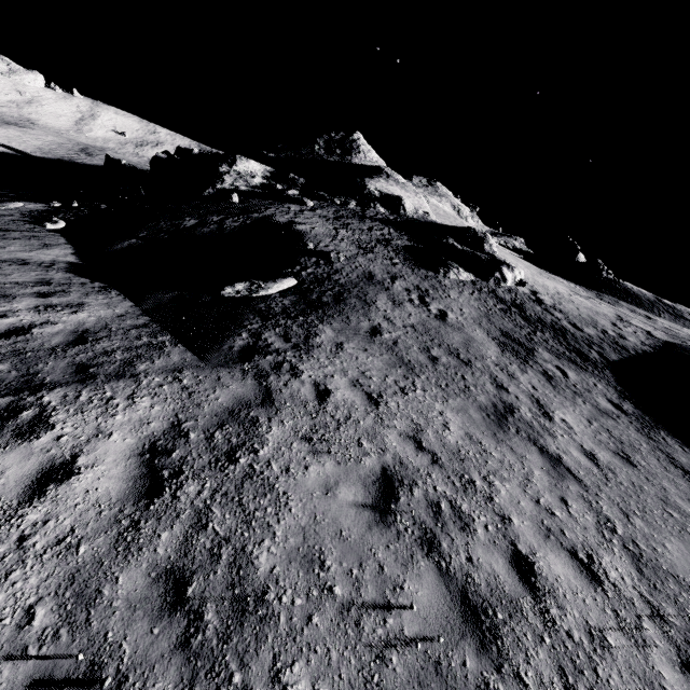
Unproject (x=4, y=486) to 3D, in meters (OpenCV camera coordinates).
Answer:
(-3.66, 1.53, 3.72)

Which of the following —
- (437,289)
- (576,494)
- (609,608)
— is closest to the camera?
(609,608)

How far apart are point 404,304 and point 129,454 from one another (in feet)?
34.7

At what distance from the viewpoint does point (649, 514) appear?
6.10m

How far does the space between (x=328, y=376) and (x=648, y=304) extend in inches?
1732

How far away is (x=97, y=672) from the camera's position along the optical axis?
2740mm

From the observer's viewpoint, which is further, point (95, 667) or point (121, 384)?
point (121, 384)

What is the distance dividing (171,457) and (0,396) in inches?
97.2

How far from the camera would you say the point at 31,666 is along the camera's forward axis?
269 centimetres

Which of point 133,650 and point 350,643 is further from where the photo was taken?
point 350,643

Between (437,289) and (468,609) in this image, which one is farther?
(437,289)

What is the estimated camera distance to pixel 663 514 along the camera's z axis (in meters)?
6.20

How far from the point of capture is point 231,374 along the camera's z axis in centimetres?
658

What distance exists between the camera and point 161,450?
15.5 ft

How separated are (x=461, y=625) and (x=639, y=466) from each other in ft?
21.4

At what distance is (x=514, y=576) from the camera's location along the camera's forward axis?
4.31m

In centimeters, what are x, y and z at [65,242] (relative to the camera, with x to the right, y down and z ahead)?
(-1138, -419, 1403)

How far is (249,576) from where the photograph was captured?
11.7 feet

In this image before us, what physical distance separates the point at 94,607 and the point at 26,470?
1862 millimetres

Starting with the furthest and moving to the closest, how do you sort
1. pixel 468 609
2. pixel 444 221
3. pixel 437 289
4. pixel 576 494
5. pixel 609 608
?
pixel 444 221, pixel 437 289, pixel 576 494, pixel 609 608, pixel 468 609

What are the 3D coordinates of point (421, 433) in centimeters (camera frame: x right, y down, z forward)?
(143, 168, 650)

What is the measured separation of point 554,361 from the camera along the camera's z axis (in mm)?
12203

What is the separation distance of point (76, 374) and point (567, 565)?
7789 millimetres
